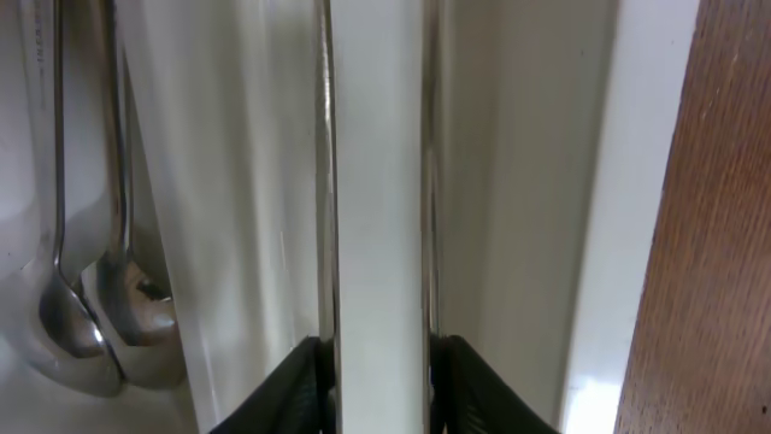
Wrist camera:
Q: If the gripper moves 20 mm in the direction it points, is it still short of the shiny metal spoon seen at (52, 332), or not?
A: Yep.
Q: How far should the hand move laterally to line up with the shiny metal spoon seen at (52, 332)?
A: Left 120 mm.
